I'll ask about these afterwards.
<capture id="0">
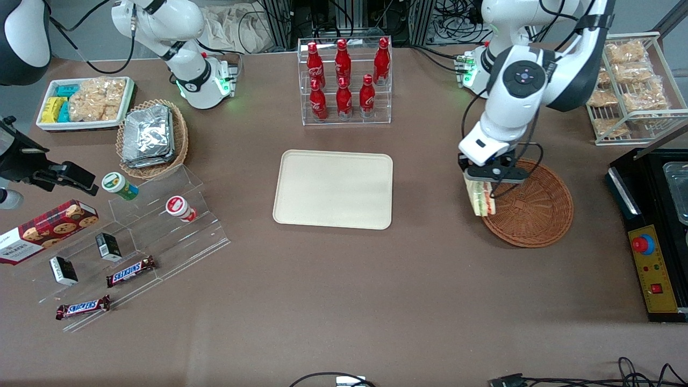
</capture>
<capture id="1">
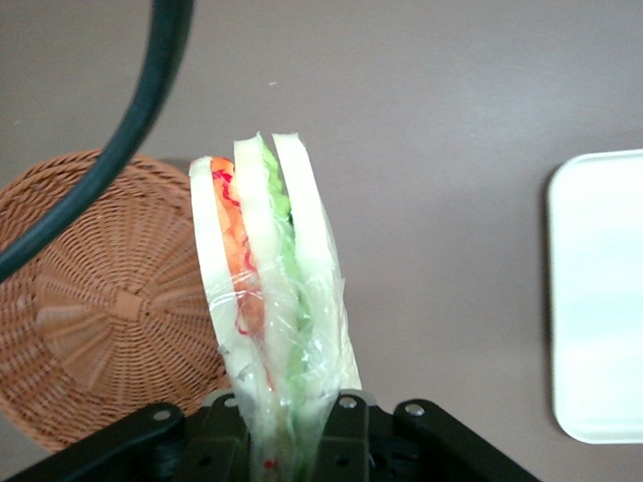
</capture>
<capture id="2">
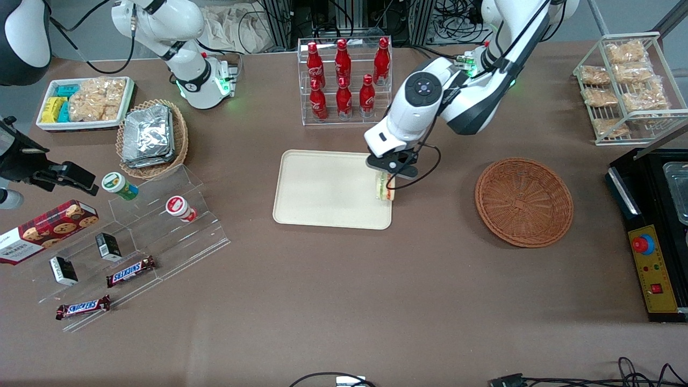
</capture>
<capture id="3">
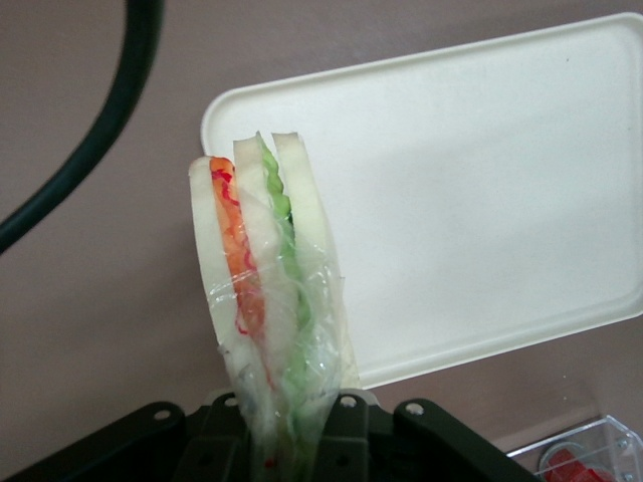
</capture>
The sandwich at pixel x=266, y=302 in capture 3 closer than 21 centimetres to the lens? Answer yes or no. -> Yes.
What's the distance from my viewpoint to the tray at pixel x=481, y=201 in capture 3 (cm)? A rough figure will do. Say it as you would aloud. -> Thirty-four centimetres.
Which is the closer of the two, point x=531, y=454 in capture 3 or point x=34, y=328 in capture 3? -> Point x=34, y=328 in capture 3.
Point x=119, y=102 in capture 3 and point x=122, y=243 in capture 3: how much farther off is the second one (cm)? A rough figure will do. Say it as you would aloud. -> Nine centimetres.
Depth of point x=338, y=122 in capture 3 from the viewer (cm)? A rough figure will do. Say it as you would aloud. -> Thirty-one centimetres.
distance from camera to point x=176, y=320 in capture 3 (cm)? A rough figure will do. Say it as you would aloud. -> Thirty-two centimetres.
